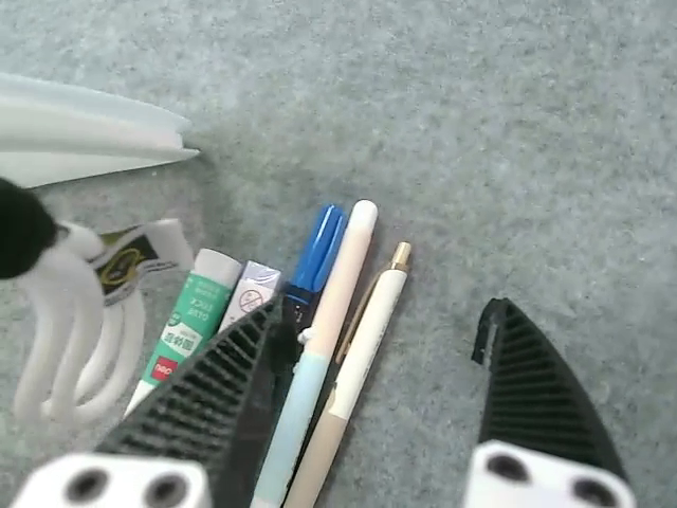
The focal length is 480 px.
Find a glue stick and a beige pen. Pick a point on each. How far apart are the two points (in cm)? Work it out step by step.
Glue stick: pixel (194, 322), depth ≈ 19.7 cm
Beige pen: pixel (318, 457), depth ≈ 18.4 cm
Difference across the image ≈ 7.1 cm
Depth difference = 19.7 - 18.4 = 1.3 cm
Straight-line distance = sqrt(difference across the image^2 + depth difference^2) = sqrt(7.1^2 + 1.3^2) = 7.2 cm
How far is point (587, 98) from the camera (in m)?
0.220
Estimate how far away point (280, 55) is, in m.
0.252
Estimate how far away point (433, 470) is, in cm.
18.2
